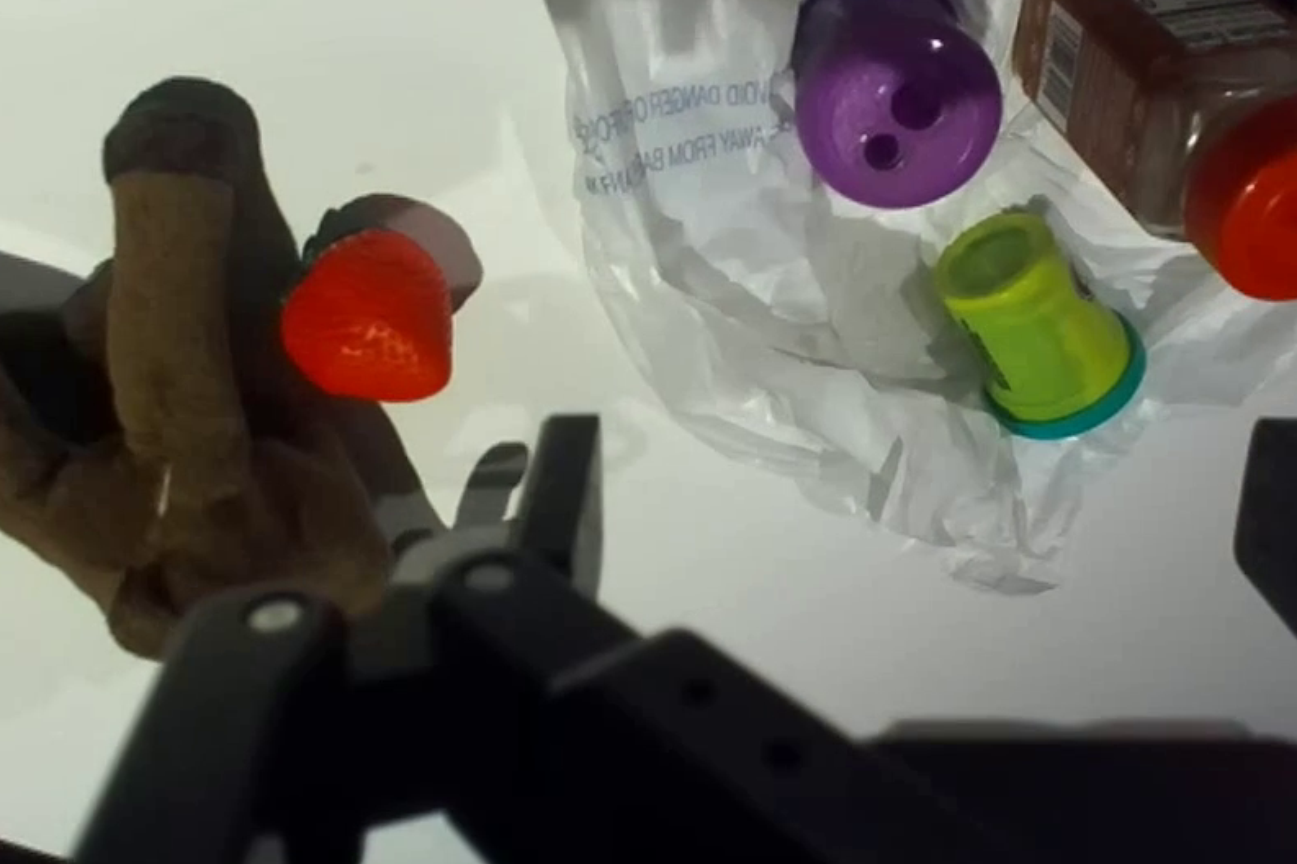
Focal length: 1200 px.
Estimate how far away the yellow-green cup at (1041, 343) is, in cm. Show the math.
Real size ~ 7.0 cm
Endpoints: (957, 235), (1103, 422)
Apparent size = sqrt((1103 - 957)**2 + (422 - 235)**2) = 237 px
Depth = focal length * real size / apparent size = 1200 * 7.0 / 237 = 35.4 cm
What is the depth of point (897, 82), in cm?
25.9
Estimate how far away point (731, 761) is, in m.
0.084
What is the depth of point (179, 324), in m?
0.273
